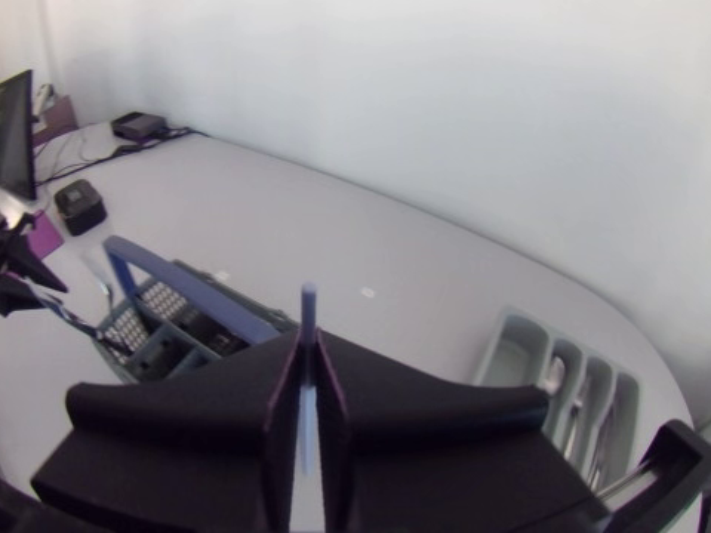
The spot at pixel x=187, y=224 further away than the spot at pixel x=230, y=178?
no
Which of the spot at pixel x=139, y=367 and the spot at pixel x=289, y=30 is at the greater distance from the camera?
the spot at pixel x=289, y=30
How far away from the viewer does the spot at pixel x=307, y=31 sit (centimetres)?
57.8 centimetres
